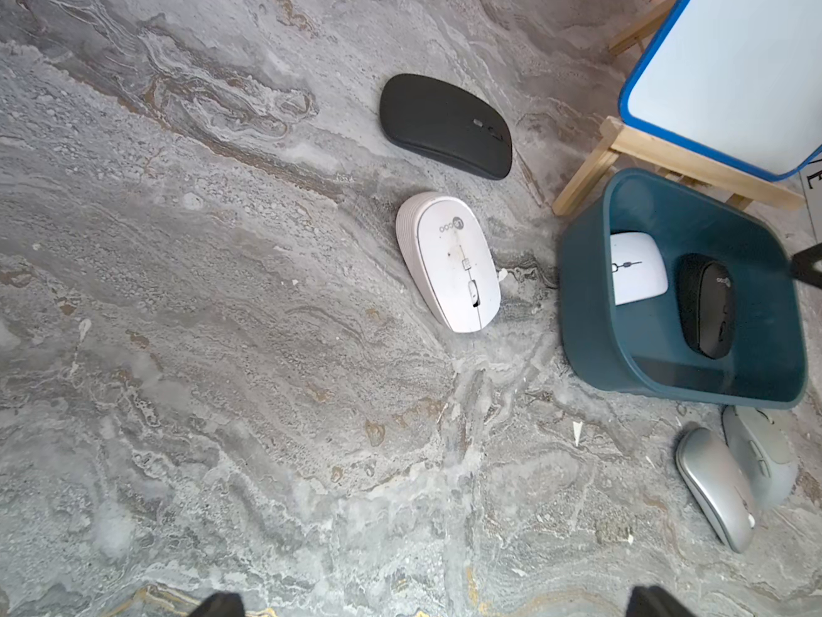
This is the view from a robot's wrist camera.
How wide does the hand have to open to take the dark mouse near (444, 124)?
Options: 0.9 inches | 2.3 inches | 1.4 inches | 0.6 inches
2.3 inches
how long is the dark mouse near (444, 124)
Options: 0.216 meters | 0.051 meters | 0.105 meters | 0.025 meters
0.105 meters
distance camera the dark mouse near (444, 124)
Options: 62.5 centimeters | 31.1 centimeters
31.1 centimeters
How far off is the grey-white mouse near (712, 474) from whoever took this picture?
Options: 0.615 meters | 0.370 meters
0.370 meters
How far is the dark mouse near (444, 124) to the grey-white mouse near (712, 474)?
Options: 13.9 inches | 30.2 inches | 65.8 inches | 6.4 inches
13.9 inches
